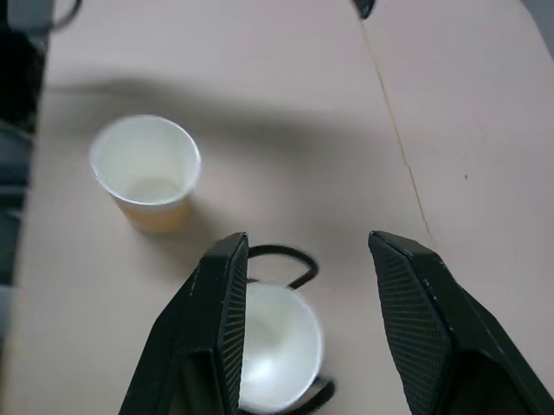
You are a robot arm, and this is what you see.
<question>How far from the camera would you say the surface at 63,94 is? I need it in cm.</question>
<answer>approximately 33.9cm</answer>
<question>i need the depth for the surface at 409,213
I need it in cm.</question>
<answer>approximately 40.3cm</answer>
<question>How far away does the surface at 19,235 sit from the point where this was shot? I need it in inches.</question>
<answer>approximately 10.9in</answer>
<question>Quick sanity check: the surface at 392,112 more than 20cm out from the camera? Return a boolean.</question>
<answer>true</answer>
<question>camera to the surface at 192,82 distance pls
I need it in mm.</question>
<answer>approximately 385mm</answer>
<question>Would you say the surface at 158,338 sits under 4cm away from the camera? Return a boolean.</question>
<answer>false</answer>
